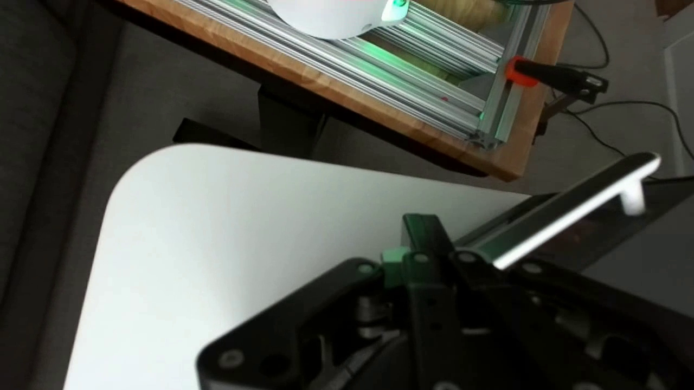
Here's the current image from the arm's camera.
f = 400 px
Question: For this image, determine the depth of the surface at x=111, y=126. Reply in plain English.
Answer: Along the camera's viewing axis, the surface at x=111, y=126 is 1333 millimetres out.

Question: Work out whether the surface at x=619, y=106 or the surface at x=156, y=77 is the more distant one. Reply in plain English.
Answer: Of the two, the surface at x=619, y=106 and the surface at x=156, y=77, the farther is the surface at x=619, y=106.

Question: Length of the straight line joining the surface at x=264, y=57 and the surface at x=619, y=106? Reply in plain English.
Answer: Between the surface at x=264, y=57 and the surface at x=619, y=106, the distance is 1717 millimetres.

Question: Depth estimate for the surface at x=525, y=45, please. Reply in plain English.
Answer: The surface at x=525, y=45 lies at roughly 482 millimetres from the camera.

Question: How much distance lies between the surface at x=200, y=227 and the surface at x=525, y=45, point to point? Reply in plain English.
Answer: distance from the surface at x=200, y=227 to the surface at x=525, y=45 is roughly 432 millimetres

